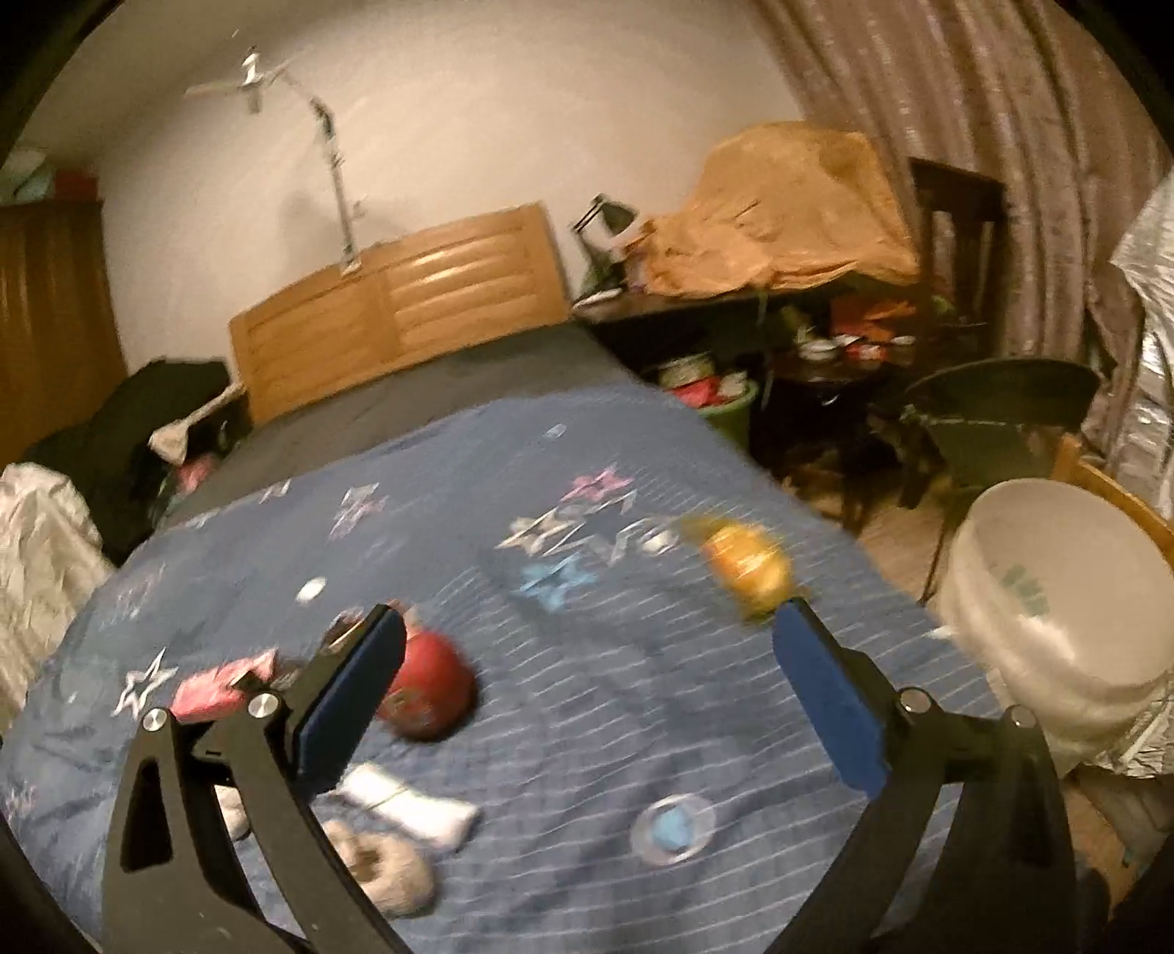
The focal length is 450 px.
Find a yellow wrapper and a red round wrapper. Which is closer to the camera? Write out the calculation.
Yellow wrapper: pixel (750, 561), depth ~ 29.2 cm
Red round wrapper: pixel (431, 686), depth ~ 25.2 cm
Comparison: 25.2 < 29.2
Closer to the camera: red round wrapper
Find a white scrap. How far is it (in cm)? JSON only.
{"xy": [408, 800], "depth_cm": 19.6}
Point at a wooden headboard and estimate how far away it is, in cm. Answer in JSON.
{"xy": [397, 307], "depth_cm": 161.0}
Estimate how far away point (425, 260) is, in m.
1.574
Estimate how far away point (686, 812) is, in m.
0.173
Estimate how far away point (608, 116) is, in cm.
146.6
